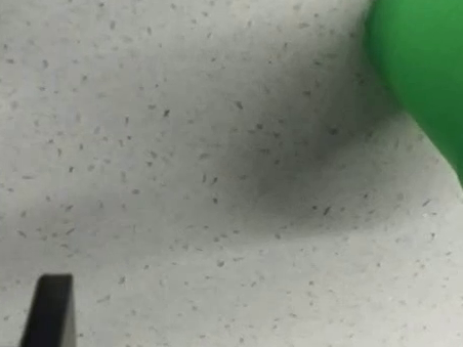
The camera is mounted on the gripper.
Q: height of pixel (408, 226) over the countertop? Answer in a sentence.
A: Relative to the countertop, the height of pixel (408, 226) is 0.000 m.
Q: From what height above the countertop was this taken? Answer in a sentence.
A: The lens's height over the countertop is 0.266 m.
